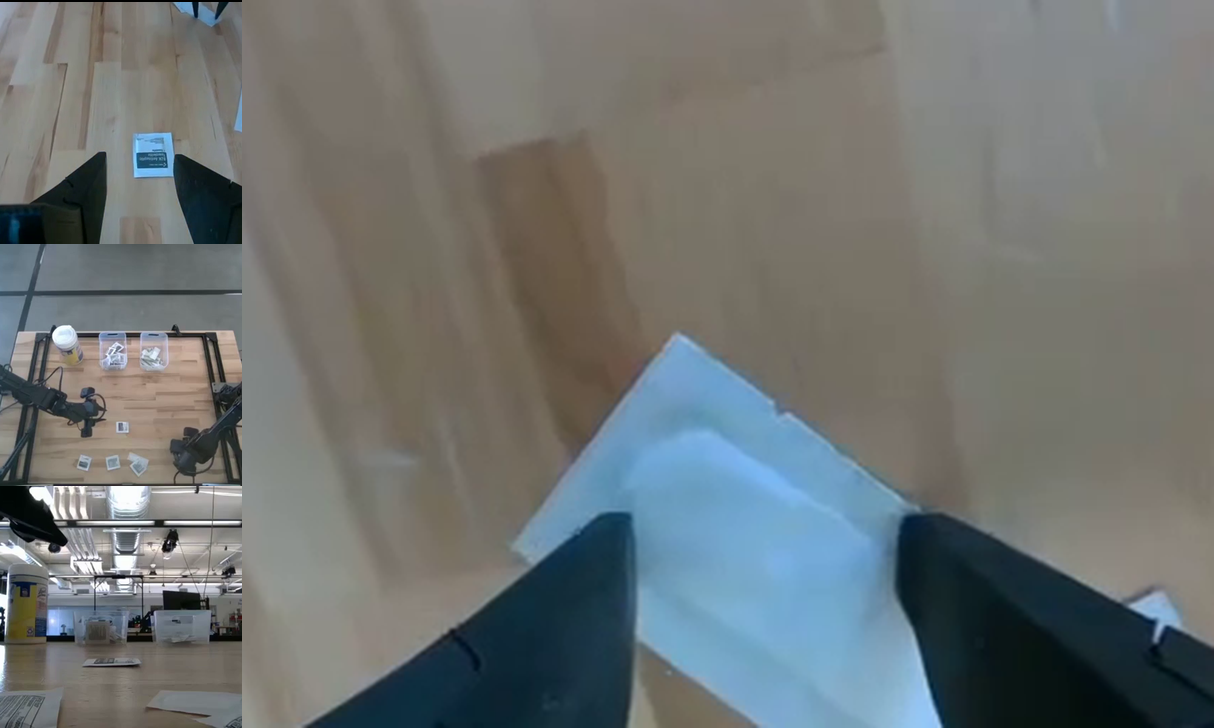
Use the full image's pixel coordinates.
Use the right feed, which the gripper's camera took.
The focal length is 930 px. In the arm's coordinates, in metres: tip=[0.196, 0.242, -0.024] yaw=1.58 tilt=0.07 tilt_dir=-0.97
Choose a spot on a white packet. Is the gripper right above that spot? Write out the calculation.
White packet: at (746, 567)
Spot straight below the gripper: (800, 561)
Error right in the picture ≈ -0.006 m
Error up in the picture ≈ 0.011 m
Picture right, in the arm's axes = (cos(yaw), sin(yaw)) = (cos(1.58), sin(1.58)) = (-0.009, 1.000)
Picture up, in the arm's axes = (-sin(yaw), cos(yaw)) = (-1.000, -0.009)
Move = error right × picture right + error up × picture up = -0.006 × (-0.009, 1.000) + 0.011 × (-1.000, -0.009) = (-0.011, -0.006) m
Goal = tip + move = (0.196, 0.242) + (-0.011, -0.006) = (0.185, 0.236) m
Distance to move = √((-0.011)² + (-0.006)²) = 0.013 m
Lined up (within 0.02 m)? 0.013 < 0.02, so yes
